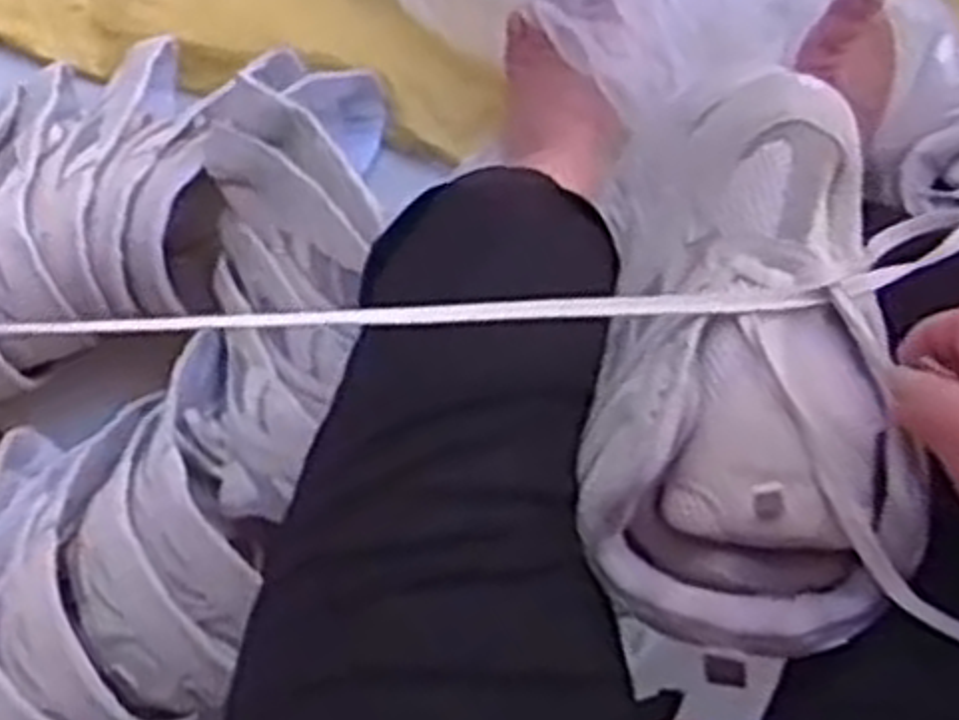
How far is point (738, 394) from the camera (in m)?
0.541
